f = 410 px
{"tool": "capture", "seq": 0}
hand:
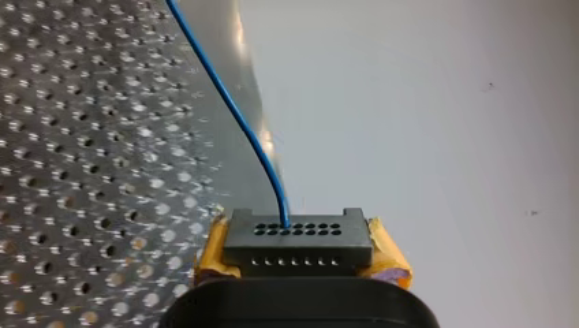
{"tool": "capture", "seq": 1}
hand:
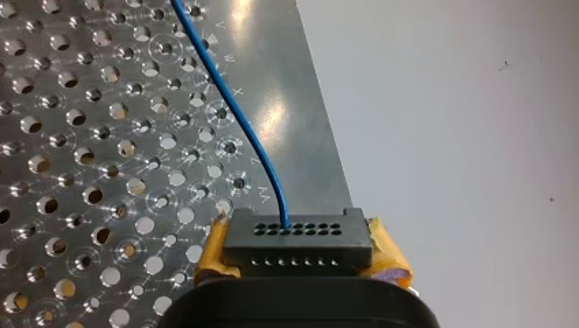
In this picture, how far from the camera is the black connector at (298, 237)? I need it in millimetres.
119
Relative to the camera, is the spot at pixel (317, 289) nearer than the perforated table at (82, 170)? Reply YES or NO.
YES
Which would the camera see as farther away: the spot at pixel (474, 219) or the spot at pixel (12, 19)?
spot at pixel (474, 219)
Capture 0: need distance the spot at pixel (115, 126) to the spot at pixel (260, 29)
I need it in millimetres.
147
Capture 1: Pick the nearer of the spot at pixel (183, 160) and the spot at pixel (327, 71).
spot at pixel (183, 160)
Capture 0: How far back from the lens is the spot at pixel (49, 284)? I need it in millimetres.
270
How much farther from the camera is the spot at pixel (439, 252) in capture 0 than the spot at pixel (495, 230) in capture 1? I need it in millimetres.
86
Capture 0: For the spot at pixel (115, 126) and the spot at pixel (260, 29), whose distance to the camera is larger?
spot at pixel (260, 29)
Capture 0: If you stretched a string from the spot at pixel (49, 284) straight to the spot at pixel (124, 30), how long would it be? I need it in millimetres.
191
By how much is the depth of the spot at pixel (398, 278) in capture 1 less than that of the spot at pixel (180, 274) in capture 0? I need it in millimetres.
177
